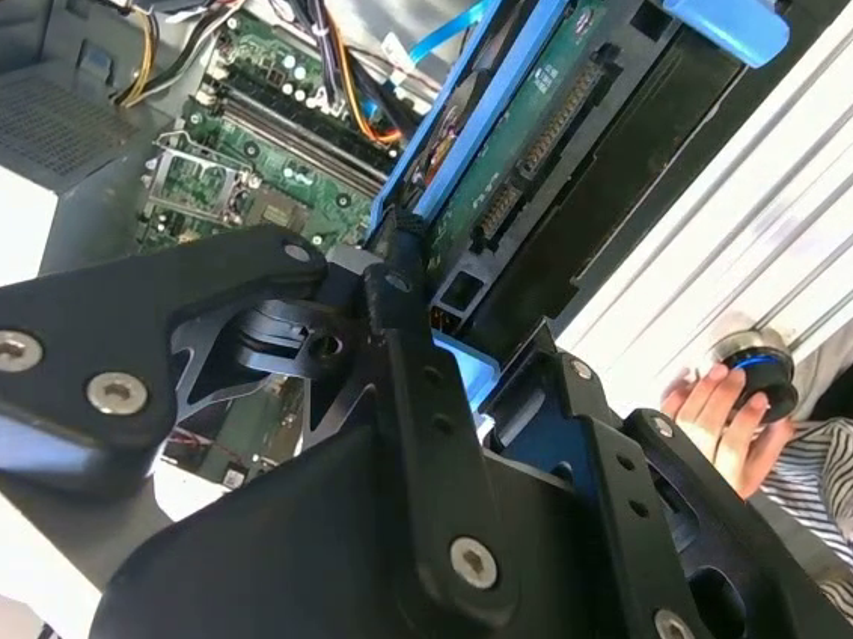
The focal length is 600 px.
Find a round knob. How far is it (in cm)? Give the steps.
Location: (755, 350)
Edges: (740, 332), (781, 416)
Apparent size = √((781 - 740)² + (416 - 332)²) = 93 px
Actual size ≈ 7.4 cm
Distance = focal length · actual size / apparent size = 600 · 7.4 / 93 = 47.7 cm
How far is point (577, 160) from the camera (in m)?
0.122
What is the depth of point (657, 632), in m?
0.068
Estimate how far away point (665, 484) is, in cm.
11.1
